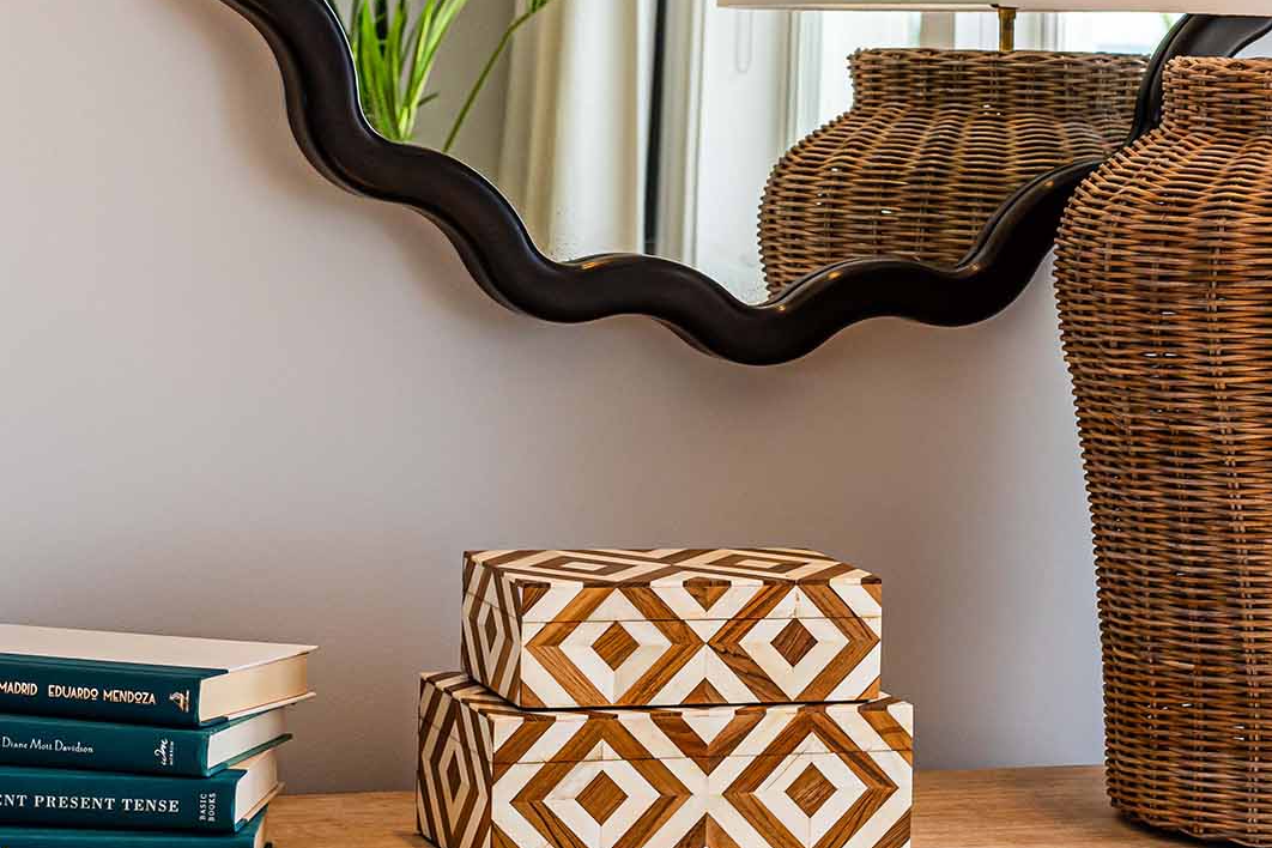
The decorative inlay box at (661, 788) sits 2.0 meters from the camera.
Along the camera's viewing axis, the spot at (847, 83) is 2.4 meters out.
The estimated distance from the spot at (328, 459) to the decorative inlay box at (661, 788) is 0.4 meters.
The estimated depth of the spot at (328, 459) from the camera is 2.3 meters.
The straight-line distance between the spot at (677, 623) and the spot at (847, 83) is 0.5 meters.
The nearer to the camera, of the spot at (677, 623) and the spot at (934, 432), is the spot at (677, 623).
